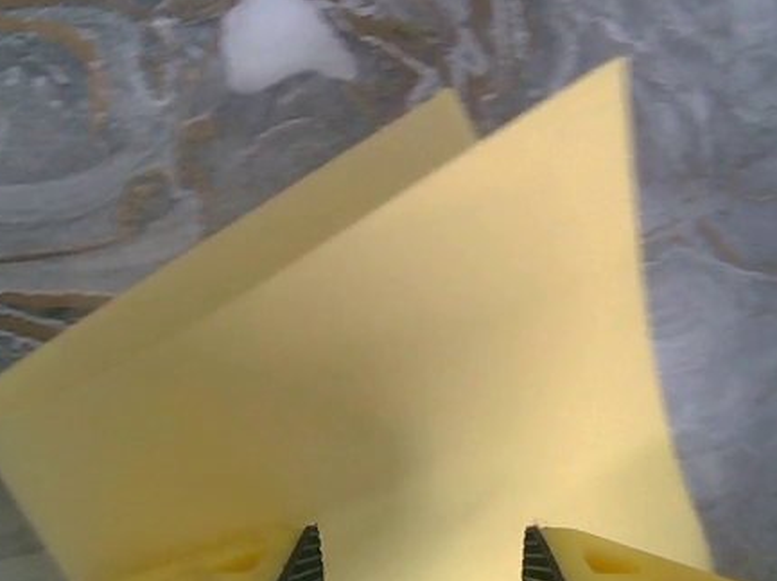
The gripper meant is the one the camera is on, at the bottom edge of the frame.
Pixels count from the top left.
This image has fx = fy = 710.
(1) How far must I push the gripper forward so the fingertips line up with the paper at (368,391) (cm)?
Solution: 2.7 cm
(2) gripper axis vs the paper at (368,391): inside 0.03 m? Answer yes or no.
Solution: Yes
